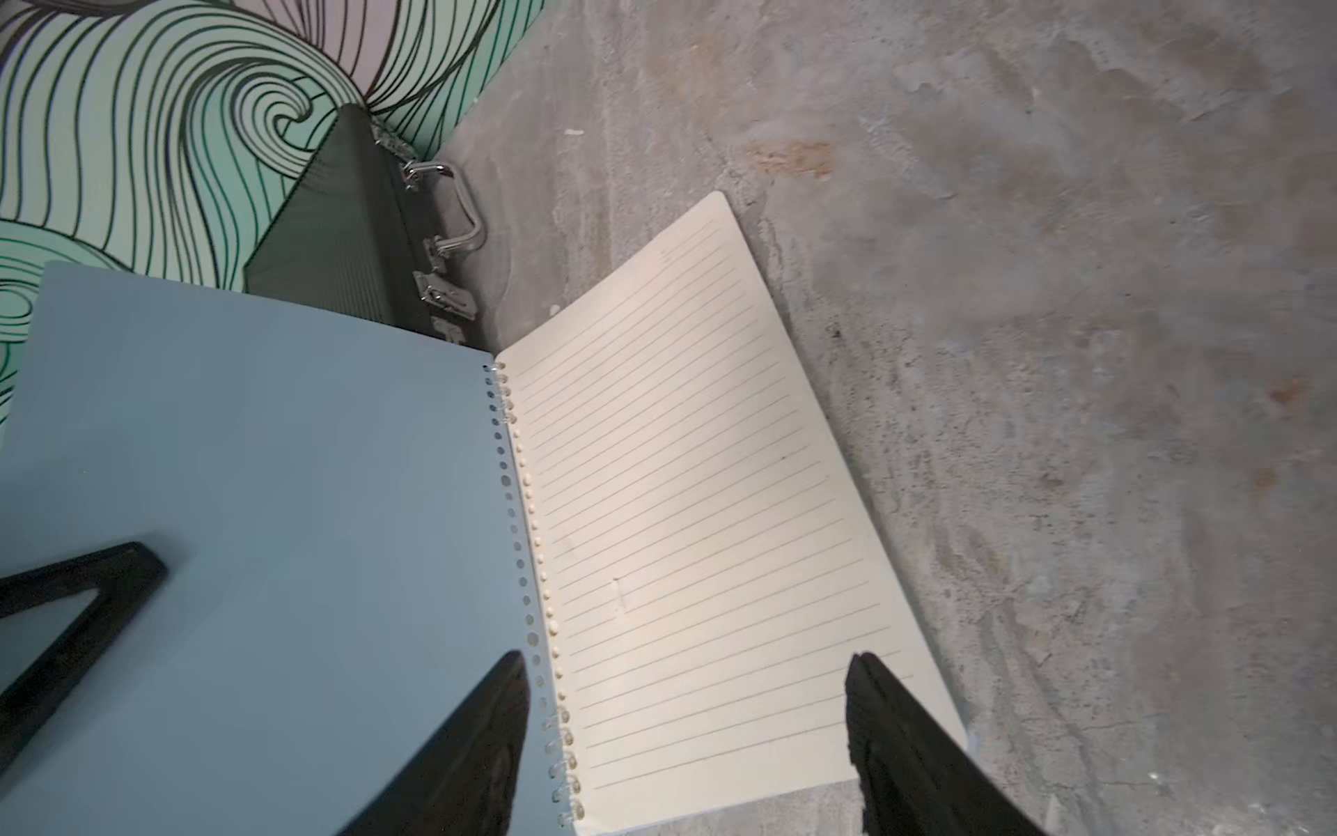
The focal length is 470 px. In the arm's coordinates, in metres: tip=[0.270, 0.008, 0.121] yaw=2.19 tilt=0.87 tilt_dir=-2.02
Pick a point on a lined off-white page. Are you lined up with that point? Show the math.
Lined off-white page: at (717, 582)
Where the gripper would land if it went straight down: (826, 617)
Offset right in the image ≈ -0.050 m
Offset up in the image ≈ 0.011 m
Image right, in the arm's axes = (cos(yaw), sin(yaw)) = (cos(2.19), sin(2.19)) = (-0.580, 0.814)
Image up, in the arm's axes = (-sin(yaw), cos(yaw)) = (-0.814, -0.580)
Move = offset right × image right + offset up × image up = -0.050 × (-0.580, 0.814) + 0.011 × (-0.814, -0.580) = (0.020, -0.047) m
Target = tip + move = (0.270, 0.008) + (0.020, -0.047) = (0.290, -0.039) m
Length of the move = √(0.020² + (-0.047)²) = 0.051 m
Lined up (within 0.02 m)? 0.051 ≥ 0.02, so no
